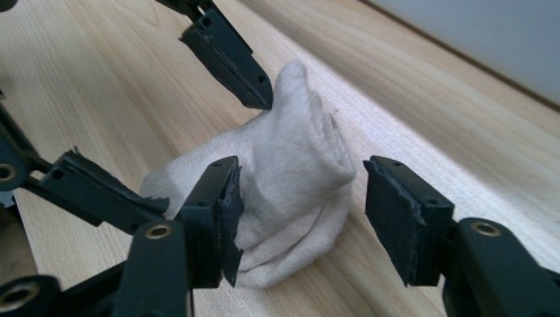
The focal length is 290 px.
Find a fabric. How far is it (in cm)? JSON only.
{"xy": [313, 169], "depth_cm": 7.8}
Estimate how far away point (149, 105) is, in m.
0.17
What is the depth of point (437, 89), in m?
0.13
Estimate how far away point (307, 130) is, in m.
0.08
